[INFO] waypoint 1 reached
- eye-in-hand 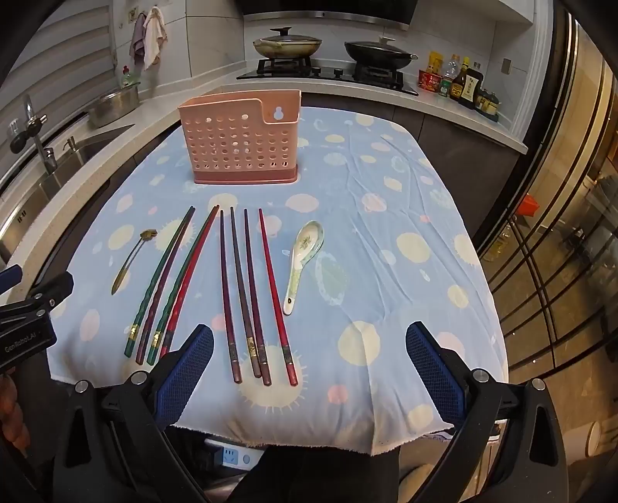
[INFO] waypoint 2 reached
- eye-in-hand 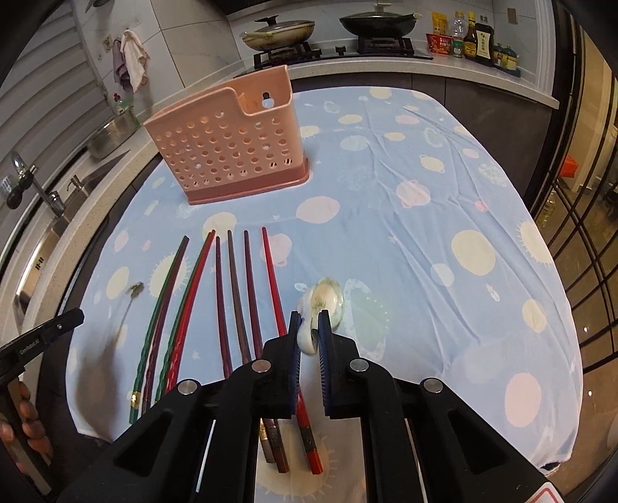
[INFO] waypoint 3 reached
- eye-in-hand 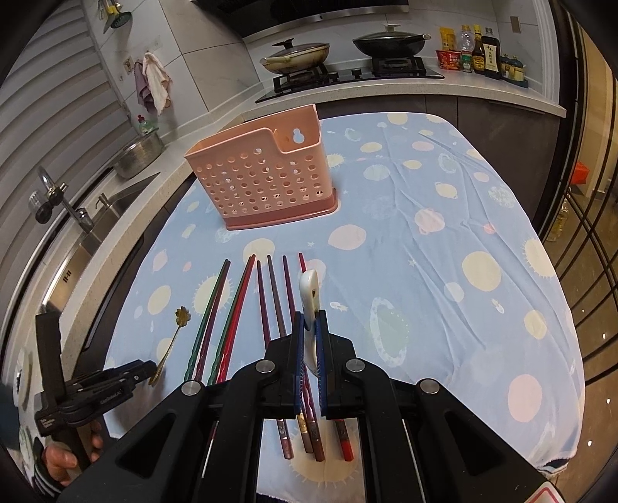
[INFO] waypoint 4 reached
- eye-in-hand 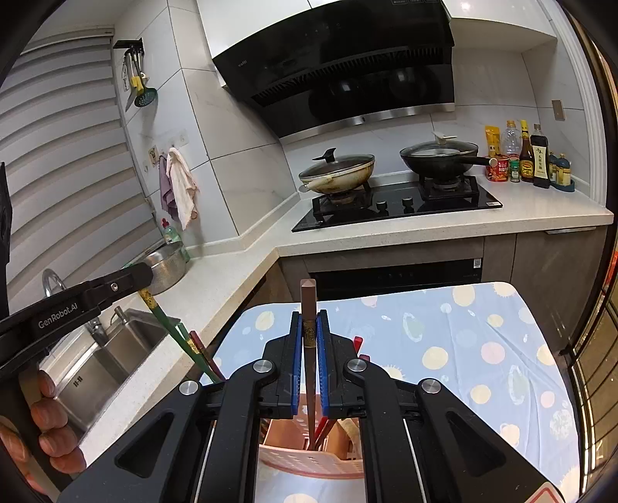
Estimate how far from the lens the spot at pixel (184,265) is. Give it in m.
The spot at pixel (184,265) sits about 0.83 metres away.

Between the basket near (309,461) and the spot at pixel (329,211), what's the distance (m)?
Approximately 0.85 metres.

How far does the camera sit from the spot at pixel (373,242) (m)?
I'd estimate 0.68 metres.

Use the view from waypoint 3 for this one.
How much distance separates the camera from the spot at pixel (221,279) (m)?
About 0.31 metres from the camera.

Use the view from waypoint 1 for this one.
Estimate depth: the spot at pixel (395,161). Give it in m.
I'd say 0.45 metres.

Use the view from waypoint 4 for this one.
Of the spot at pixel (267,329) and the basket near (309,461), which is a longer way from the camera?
The spot at pixel (267,329) is the more distant one.

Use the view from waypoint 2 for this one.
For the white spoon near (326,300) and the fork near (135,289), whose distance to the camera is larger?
the fork

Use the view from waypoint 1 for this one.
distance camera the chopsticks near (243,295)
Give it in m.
0.25 metres.

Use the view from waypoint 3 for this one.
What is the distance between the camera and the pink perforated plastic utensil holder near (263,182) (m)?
I'd estimate 0.30 metres.

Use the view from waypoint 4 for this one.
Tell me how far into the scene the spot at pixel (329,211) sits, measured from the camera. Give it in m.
Close to 0.93 metres.

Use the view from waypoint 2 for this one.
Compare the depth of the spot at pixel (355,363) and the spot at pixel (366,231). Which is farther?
That's the spot at pixel (366,231).

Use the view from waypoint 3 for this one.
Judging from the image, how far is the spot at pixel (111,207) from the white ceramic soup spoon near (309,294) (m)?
approx 0.97 metres

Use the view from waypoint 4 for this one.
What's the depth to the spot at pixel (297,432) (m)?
0.24 metres.

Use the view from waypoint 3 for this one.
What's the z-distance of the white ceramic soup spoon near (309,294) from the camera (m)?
I'd say 0.11 metres.

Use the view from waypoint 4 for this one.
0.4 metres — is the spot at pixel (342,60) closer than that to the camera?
no

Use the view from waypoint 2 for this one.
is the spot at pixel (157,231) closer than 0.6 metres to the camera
yes

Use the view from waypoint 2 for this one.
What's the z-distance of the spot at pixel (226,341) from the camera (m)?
I'd say 0.19 metres.

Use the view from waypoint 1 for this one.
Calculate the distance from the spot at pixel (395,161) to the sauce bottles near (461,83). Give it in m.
About 0.95 metres, straight-line.

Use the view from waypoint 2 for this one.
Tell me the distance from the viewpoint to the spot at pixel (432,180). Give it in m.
0.26 metres from the camera.

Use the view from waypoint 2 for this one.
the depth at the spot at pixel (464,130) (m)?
It's 0.33 metres away.

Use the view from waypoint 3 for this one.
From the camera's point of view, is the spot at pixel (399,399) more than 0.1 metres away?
no

